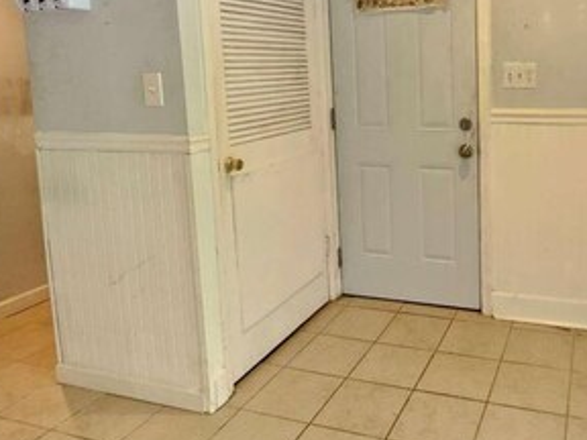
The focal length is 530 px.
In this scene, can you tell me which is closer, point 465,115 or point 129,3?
point 129,3

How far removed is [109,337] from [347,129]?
1337 millimetres

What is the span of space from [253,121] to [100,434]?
3.98 ft

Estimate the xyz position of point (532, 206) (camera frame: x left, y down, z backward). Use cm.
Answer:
(-112, -5, -234)

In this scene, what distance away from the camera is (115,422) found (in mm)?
2274

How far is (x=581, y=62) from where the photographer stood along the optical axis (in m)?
2.04

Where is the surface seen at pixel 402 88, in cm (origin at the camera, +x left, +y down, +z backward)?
(-53, -65, -250)

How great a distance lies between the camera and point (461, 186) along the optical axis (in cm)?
249

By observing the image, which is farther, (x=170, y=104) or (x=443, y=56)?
(x=443, y=56)

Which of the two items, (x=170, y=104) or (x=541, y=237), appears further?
(x=541, y=237)

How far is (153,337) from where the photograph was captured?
7.48 feet

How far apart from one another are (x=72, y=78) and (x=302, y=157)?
98 cm

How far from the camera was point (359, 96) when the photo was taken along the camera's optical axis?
2631mm

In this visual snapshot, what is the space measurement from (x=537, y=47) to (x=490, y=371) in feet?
4.58

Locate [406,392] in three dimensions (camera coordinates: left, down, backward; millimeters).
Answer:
(-452, 640, -2130)

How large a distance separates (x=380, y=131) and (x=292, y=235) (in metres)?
0.66

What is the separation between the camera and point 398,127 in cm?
257

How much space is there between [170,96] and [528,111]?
1.49 m

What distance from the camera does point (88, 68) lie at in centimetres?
212

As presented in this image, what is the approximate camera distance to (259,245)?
2402 millimetres

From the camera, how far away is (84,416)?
92.0 inches
